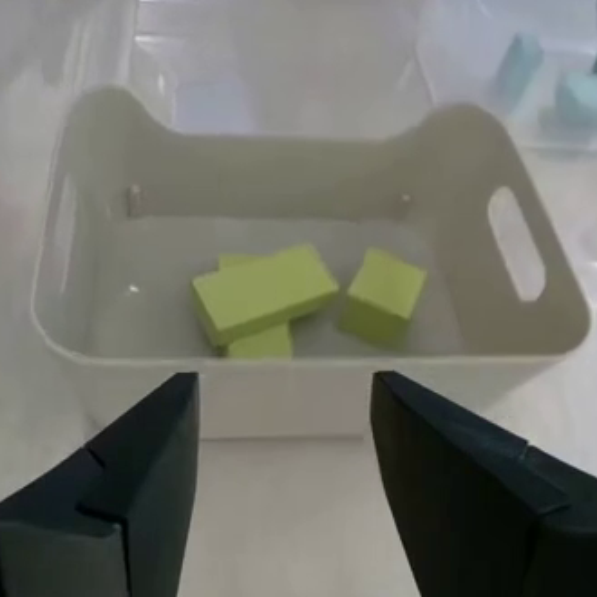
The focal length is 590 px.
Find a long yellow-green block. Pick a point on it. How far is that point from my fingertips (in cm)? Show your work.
Where the fingertips would meet: pixel (300, 402), depth ~ 10.9 cm
Long yellow-green block: pixel (270, 290), depth ~ 26.0 cm
Ahead = object depth - fingertip depth = 26.0 - 10.9 = 15.1 cm
Right of the fingertips ~ 0.1 cm
Down from the fingertips ~ -2.4 cm
Straight-line distance = sqrt(ahead**2 + right**2 + down**2) = sqrt(15.1**2 + 0.1**2 + (-2.4)**2) = 15.3 cm
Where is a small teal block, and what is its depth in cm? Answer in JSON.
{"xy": [523, 60], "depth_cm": 39.2}
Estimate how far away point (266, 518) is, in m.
0.234
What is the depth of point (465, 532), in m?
0.074
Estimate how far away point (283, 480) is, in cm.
24.3
